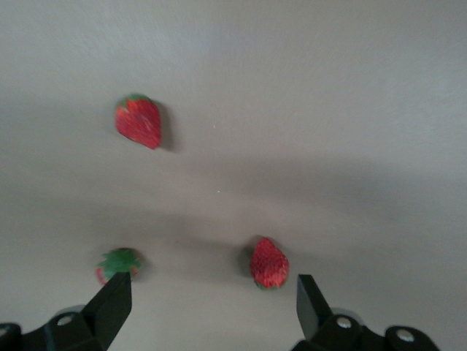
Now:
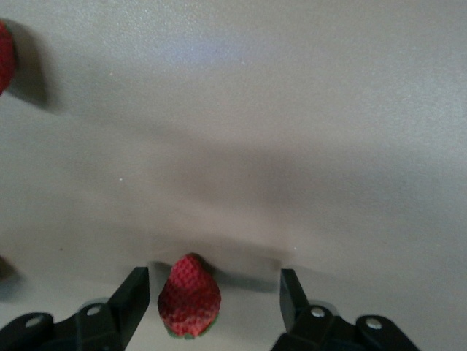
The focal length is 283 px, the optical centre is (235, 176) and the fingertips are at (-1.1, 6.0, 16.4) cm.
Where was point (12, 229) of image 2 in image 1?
[146, 231]
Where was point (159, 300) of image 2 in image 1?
[251, 268]
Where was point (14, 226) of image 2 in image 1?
[148, 228]
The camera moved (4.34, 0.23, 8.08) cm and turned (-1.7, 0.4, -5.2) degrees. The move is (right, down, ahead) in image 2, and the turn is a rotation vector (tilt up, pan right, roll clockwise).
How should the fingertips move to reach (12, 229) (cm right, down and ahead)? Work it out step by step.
Same point in image 1: (146, 231)
Lens distortion: small
Corrected for the turn = (146, 231) rotated by (1.7, -0.4, 5.2) degrees = (140, 214)
Parallax in x = 140 - 12 = 128 px
Pixels from centre = 140 - 235 = -95 px
Depth = (focal length · move right - pixels from centre · move ahead) / parallax = (283 · 4.34 - (-95) · 8.08) / 128 = (1228.22 - (-767.6)) / 128 = 1995.82 / 128 = 15.6 cm
Right of the camera ≈ -12.5 cm
Down from the camera ≈ 3.0 cm
Offset = (right, down, depth) - fingertips = (-12.5, 3.0, 15.6) - (-1.1, 6.0, 16.4) = (-11.4, -3.0, -0.8) cm
Between the fingers? no
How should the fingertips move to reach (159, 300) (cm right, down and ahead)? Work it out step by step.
Same point in image 1: (251, 268)
Lens distortion: small
Corrected for the turn = (251, 268) rotated by (1.7, -0.4, 5.2) degrees = (241, 260)
Parallax in x = 241 - 159 = 82 px
Pixels from centre = 241 - 235 = 6 px
Depth = (focal length · move right - pixels from centre · move ahead) / parallax = (283 · 4.34 - 6 · 8.08) / 82 = (1228.22 - 48.48) / 82 = 1179.74 / 82 = 14.4 cm
Right of the camera = (x - centre x) · depth / focal length = (159 - 235) · 14.4 / 283 = -3.9 cm
Down from the camera = (y - centre y) · depth / focal length = (300 - 176) · 14.4 / 283 = 6.3 cm
Offset = (right, down, depth) - fingertips = (-3.9, 6.3, 14.4) - (-1.1, 6.0, 16.4) = (-2.8, 0.3, -2.0) cm
Between the fingers? maybe
